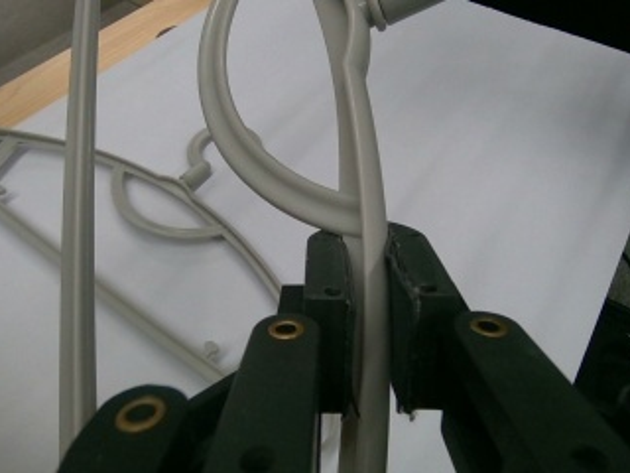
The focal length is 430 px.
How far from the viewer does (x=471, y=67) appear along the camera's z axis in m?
0.446

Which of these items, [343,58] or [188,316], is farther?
[188,316]

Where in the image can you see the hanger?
[373,245]

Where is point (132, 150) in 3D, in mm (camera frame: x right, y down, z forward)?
(-160, -75, 377)

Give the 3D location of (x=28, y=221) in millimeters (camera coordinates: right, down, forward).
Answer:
(-226, -12, 337)

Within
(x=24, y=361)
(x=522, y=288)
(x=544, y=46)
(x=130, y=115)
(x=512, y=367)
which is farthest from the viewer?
(x=544, y=46)

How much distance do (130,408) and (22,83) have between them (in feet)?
1.650

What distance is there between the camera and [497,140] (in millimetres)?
389

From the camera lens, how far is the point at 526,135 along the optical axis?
393 mm

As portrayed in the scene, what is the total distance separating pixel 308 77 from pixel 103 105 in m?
0.200

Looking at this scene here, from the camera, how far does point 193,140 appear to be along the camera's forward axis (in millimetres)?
378

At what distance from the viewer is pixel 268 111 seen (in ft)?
1.335

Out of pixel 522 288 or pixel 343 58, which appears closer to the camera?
pixel 343 58

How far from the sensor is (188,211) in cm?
34.1

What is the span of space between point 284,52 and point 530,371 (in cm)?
45.7

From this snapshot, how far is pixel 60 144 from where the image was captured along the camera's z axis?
1.209 feet

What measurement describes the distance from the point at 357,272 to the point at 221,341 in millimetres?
211

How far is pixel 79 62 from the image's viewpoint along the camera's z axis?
0.452ft
